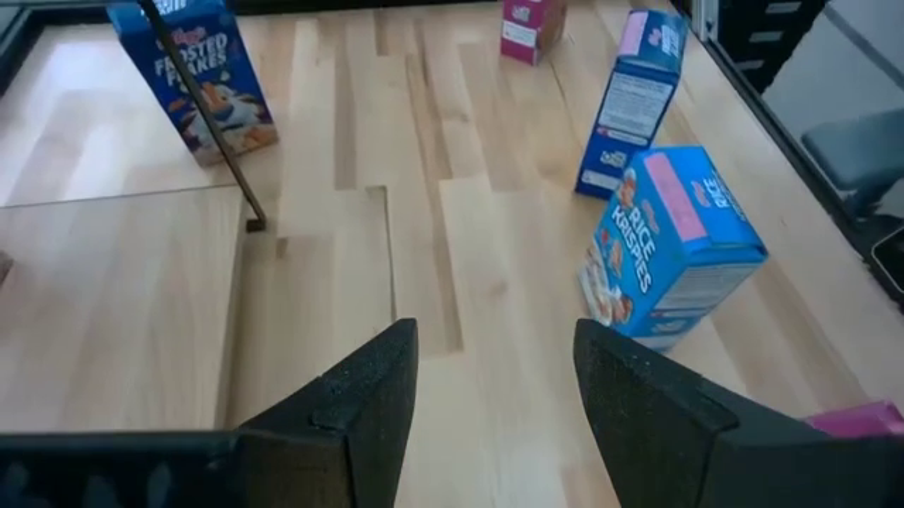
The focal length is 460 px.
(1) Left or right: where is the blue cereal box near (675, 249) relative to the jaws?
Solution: Easy: right.
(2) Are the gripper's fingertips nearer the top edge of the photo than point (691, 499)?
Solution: Yes.
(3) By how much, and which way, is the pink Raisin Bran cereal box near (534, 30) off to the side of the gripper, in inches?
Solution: Just about 2.6 inches right.
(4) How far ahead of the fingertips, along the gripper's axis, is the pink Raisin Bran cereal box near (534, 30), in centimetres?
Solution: The pink Raisin Bran cereal box near (534, 30): 40.5 centimetres.
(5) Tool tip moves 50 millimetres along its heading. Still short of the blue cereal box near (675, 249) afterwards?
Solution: Yes
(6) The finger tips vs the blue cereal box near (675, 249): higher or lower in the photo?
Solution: In the photo, the finger tips appear lower than the blue cereal box near (675, 249).
